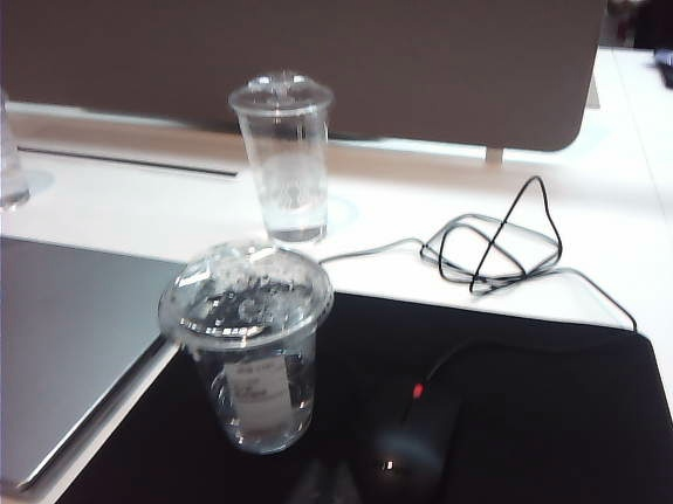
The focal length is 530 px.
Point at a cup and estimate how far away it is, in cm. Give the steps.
Pixel: (282, 105)
Endpoints: (273, 73), (321, 238)
Apparent span = sqrt((321 - 273)^2 + (238 - 73)^2) = 172 px
Physical span: about 16.6 cm
Depth = focal length * physical span / apparent span = 530 * 16.6 / 172 = 51.2 cm
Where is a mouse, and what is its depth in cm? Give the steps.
Pixel: (399, 467)
Endpoints: (363, 440), (446, 460)
Apparent span = sqrt((446 - 363)^2 + (460 - 440)^2) = 85 px
Physical span: about 5.0 cm
Depth = focal length * physical span / apparent span = 530 * 5.0 / 85 = 31.2 cm
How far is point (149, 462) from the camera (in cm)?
33.5
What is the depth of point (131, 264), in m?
0.491
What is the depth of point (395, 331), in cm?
43.6
